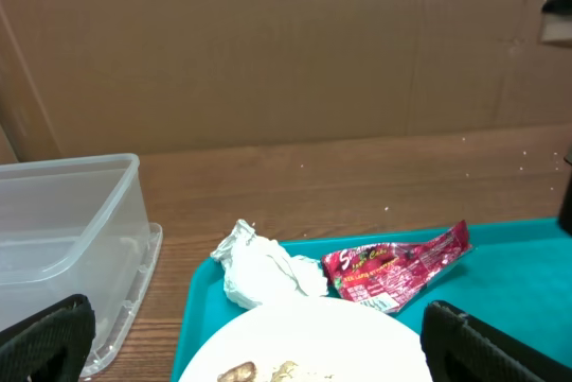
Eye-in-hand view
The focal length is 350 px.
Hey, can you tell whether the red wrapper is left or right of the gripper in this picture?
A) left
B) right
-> B
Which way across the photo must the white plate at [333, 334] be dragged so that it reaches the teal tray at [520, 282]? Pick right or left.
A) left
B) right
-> B
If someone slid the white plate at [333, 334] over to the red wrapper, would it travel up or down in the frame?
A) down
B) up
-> B
